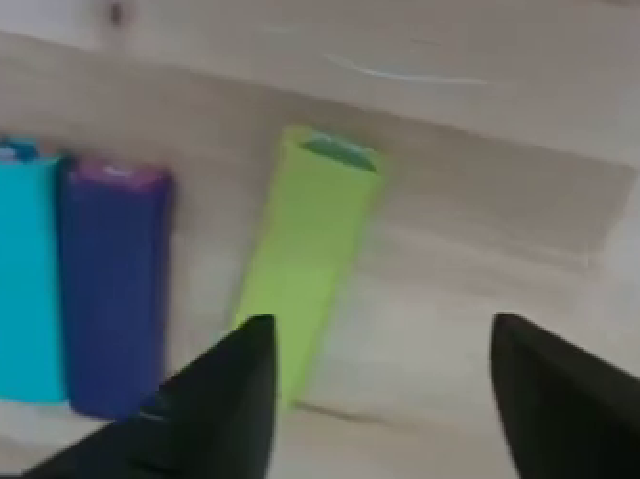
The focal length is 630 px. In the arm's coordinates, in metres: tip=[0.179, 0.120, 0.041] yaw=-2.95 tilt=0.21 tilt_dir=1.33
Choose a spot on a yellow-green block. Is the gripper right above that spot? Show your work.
Yellow-green block: pixel (332, 171)
Going straight down, the gripper lands at: (402, 201)
Error right in the picture ~ -0.017 m
Error up in the picture ~ 0.012 m
Picture right, in the arm's axes = (cos(yaw), sin(yaw)) = (cos(-2.95), sin(-2.95)) = (-0.982, -0.190)
Picture up, in the arm's axes = (-sin(yaw), cos(yaw)) = (0.190, -0.982)
Move = error right * picture right + error up * picture up = -0.017 * (-0.982, -0.190) + 0.012 * (0.190, -0.982) = (0.019, -0.009) m
New position = tip + move = (0.179, 0.120) + (0.019, -0.009) = (0.198, 0.111) m
Distance to move = sqrt(0.019**2 + (-0.009)**2) = 0.021 m
Lined up (within 0.02 m)? 0.021 >= 0.02, so no
